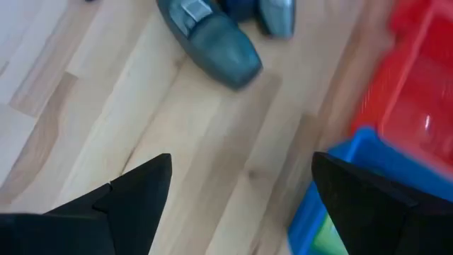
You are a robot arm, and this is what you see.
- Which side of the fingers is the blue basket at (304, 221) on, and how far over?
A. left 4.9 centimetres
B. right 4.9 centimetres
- B
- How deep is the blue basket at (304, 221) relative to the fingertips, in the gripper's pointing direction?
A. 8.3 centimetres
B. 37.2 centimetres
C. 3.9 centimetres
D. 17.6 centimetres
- C
